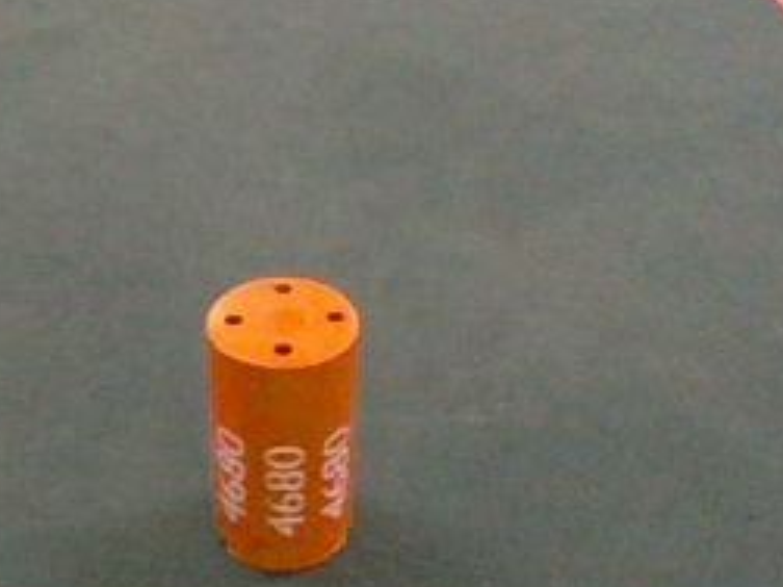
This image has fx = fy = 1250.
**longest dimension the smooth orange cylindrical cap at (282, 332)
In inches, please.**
3.4 inches end to end.

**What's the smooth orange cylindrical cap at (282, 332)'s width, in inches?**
1.6 inches

